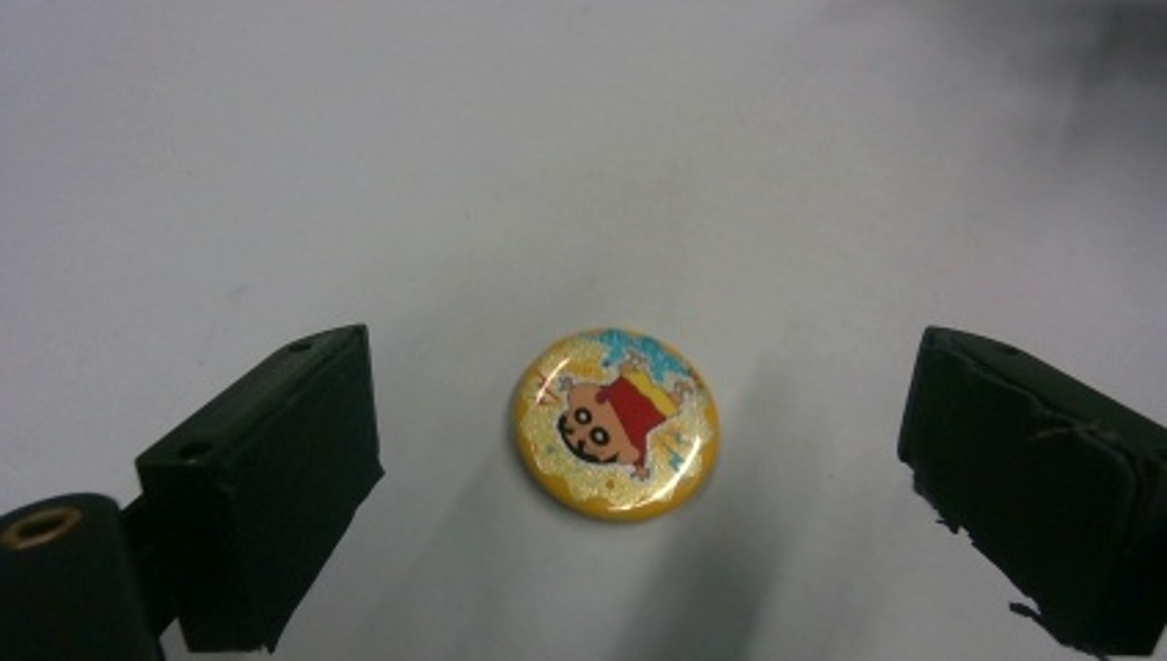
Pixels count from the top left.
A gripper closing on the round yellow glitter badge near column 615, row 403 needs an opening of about 4.4 cm.
